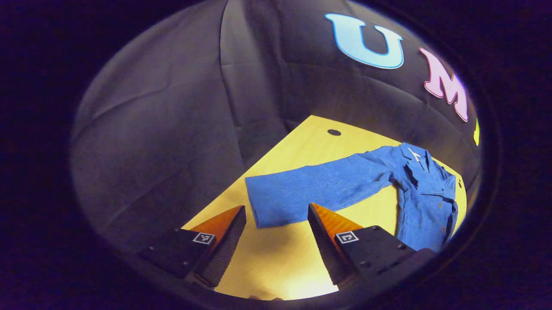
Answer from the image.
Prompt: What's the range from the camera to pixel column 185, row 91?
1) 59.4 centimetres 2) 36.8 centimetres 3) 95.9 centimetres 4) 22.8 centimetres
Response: 2) 36.8 centimetres

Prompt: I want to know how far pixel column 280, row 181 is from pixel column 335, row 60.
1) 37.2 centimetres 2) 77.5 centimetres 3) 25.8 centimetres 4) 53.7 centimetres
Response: 4) 53.7 centimetres

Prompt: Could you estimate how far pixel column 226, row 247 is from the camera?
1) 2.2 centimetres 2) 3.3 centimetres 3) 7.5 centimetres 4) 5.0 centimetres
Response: 3) 7.5 centimetres

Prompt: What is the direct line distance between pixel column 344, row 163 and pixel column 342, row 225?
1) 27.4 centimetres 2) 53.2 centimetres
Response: 1) 27.4 centimetres

